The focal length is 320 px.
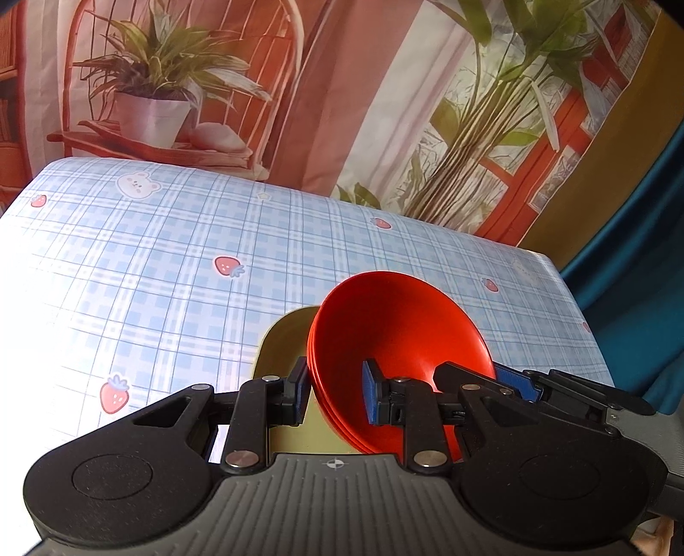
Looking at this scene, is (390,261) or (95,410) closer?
(95,410)

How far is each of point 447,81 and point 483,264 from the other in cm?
27.0

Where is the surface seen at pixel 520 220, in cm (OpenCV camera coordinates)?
(34.3, -12.2, 51.2)

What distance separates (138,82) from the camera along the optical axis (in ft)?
1.060

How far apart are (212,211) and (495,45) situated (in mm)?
426

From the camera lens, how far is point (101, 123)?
36.9 centimetres

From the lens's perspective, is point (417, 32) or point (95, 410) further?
point (417, 32)

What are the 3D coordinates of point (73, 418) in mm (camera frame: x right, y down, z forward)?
(-175, 89, 148)

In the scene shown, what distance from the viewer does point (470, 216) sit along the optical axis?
1.719 ft

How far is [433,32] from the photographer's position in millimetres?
298

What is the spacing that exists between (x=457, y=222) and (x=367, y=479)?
1.814 ft

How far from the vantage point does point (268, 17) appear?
28.5 cm

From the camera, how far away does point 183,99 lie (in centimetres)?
35.8

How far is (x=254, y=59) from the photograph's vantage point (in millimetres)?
330

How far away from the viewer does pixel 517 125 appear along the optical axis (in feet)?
1.264

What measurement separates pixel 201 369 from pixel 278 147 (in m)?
0.356

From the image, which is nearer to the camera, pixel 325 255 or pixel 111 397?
pixel 111 397
